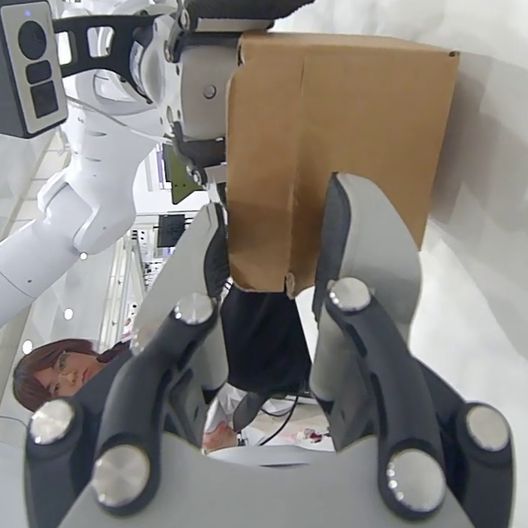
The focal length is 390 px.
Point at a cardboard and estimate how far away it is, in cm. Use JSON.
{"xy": [337, 137], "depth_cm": 13.4}
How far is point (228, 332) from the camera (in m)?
0.671
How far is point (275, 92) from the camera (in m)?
0.127
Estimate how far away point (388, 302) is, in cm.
9.5
